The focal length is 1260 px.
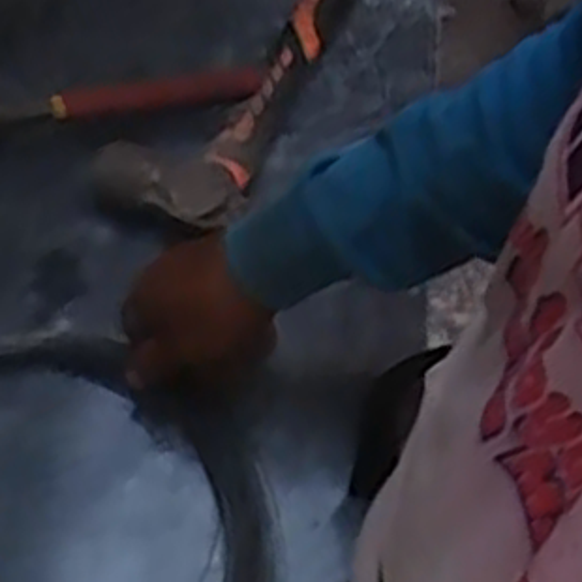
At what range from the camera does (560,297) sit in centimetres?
35.3

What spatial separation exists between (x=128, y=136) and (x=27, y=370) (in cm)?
16.3

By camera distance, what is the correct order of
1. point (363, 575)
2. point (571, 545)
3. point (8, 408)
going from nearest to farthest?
1. point (571, 545)
2. point (363, 575)
3. point (8, 408)

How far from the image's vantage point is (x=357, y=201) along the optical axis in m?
0.592

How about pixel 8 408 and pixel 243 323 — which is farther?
pixel 8 408

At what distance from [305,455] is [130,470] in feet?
0.327

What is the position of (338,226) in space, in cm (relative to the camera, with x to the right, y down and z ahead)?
(2.2, -3.0, 59.3)

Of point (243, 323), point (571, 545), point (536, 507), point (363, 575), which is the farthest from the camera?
point (243, 323)

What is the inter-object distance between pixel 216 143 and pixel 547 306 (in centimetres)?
44.8

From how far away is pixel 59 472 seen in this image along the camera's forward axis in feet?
2.298

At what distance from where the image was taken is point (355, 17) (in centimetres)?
87.6

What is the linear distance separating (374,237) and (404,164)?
0.117ft

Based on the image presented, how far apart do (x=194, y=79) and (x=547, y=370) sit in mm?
524

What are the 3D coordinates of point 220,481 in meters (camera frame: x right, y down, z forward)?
(-0.039, 0.106, 0.694)

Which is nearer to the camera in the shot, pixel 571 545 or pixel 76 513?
pixel 571 545

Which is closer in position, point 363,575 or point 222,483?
point 363,575

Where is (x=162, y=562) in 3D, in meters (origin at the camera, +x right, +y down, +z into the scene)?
(-0.070, 0.148, 0.675)

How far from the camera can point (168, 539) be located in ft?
2.237

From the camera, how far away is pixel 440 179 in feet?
1.899

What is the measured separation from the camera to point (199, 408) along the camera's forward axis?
0.707 metres

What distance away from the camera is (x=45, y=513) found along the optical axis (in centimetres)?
68.9

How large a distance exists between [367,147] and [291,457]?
19.8 centimetres

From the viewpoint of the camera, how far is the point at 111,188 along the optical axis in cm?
75.3
